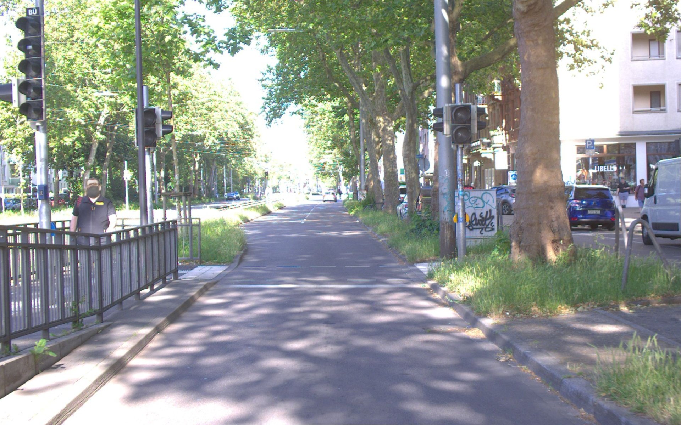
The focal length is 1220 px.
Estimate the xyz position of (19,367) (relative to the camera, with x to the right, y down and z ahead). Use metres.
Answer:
(-2.28, 1.14, 8.68)

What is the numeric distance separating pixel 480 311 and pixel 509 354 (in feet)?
9.72

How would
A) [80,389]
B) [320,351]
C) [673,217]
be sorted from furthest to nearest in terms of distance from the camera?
[673,217] → [320,351] → [80,389]

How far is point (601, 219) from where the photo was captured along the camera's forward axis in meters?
42.5

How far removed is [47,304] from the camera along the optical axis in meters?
10.4

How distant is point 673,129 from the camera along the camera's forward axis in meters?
66.5

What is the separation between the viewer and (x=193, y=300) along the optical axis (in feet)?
54.8

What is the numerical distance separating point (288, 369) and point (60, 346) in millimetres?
2009

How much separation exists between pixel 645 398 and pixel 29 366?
4.41 meters

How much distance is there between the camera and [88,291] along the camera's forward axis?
483 inches

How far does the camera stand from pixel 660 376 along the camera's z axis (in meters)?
8.14

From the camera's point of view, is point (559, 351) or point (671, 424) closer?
point (671, 424)

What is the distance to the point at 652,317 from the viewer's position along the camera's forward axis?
13.5 meters

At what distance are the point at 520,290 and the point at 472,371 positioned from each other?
3.34 m

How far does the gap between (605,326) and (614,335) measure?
0.72 meters

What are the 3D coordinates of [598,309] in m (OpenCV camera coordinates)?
(2.94, 1.14, 13.76)

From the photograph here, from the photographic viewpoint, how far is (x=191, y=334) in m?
13.7

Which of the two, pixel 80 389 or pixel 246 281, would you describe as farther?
pixel 246 281

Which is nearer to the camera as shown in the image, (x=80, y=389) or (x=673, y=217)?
(x=80, y=389)

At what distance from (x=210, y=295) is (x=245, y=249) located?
9.83 meters

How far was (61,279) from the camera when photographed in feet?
35.8

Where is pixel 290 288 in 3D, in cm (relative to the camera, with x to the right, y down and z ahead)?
(-78, 131, 1992)

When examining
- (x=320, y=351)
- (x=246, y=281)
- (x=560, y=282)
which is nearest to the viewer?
(x=320, y=351)
